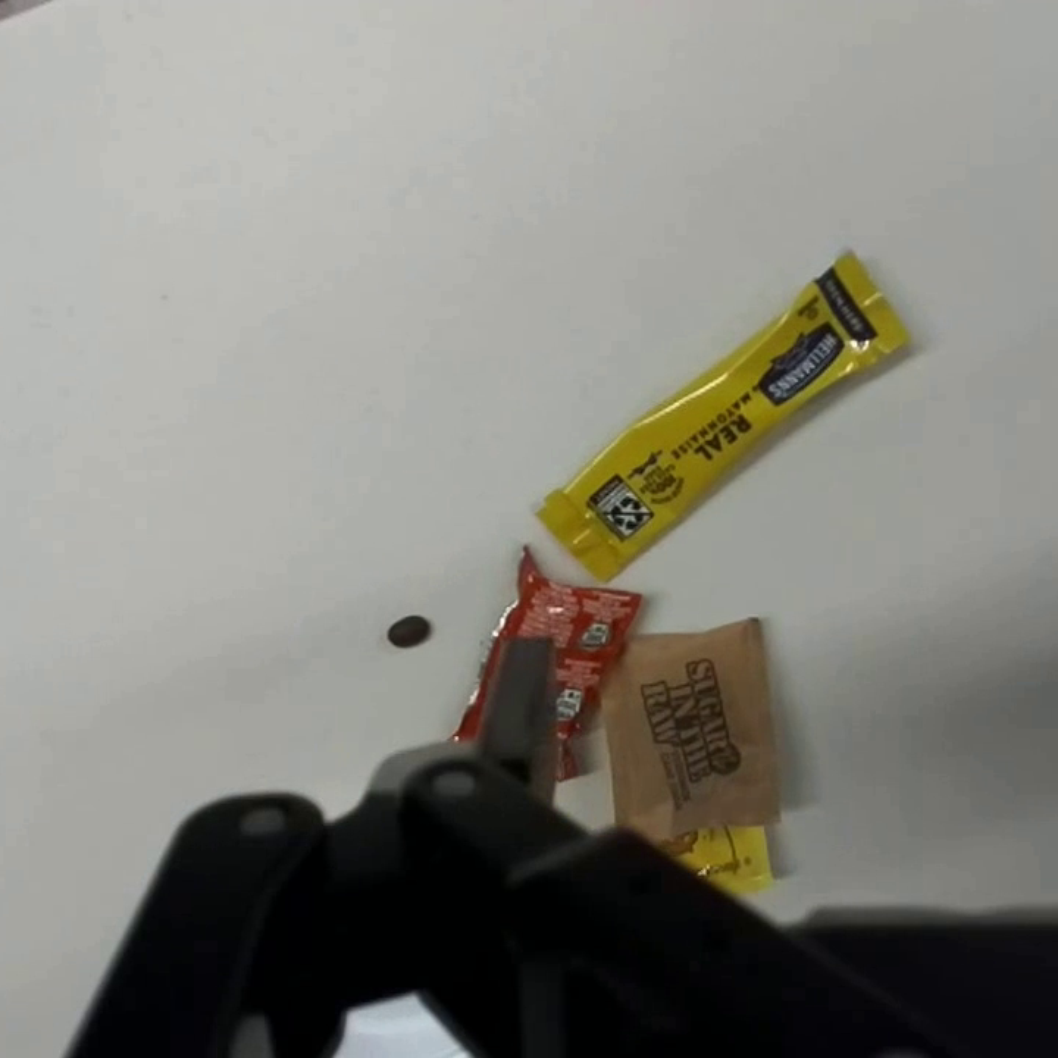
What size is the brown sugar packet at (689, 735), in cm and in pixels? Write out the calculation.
Real size ≈ 5.8 cm
Edge pixels: (677, 634), (701, 828)
Size in the image = √((701 − 677)² + (828 − 634)²) = 195 px
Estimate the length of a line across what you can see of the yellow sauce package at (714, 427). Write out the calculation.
Real size ≈ 10.7 cm
Edge pixels: (566, 547), (881, 294)
Size in the image = √((881 − 566)² + (547 − 294)²) = 404 px
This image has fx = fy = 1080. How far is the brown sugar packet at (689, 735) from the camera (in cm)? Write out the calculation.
Depth = focal length × real size ÷ size in the image = 1080 × 5.8 ÷ 195 = 32.1 cm
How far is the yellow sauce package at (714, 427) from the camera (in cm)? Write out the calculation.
Depth = focal length × real size ÷ size in the image = 1080 × 10.7 ÷ 404 = 28.6 cm
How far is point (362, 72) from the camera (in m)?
0.257
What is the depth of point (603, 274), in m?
0.277
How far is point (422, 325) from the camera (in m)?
0.276
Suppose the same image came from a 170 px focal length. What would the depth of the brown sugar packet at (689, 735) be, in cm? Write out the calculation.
Depth = focal length × real size ÷ size in the image = 170 × 5.8 ÷ 195 = 5.1 cm
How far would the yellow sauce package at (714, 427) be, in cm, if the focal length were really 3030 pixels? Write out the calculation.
Depth = focal length × real size ÷ size in the image = 3030 × 10.7 ÷ 404 = 80.2 cm
